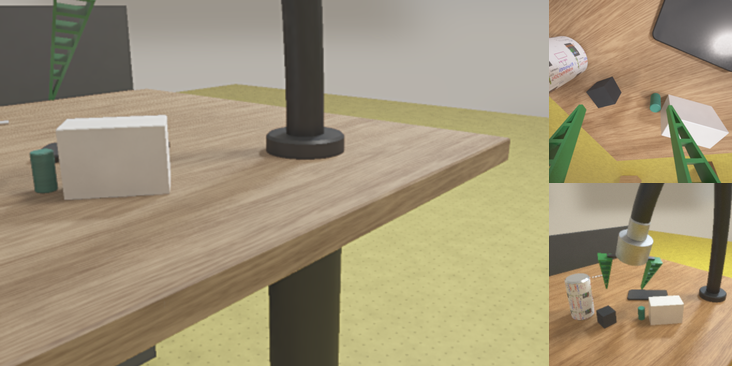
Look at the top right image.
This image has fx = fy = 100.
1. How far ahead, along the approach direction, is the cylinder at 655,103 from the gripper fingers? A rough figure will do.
Around 34 millimetres.
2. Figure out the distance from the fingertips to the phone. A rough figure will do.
Around 146 millimetres.
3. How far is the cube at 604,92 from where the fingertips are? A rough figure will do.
Around 70 millimetres.
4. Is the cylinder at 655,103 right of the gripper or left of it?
Right.
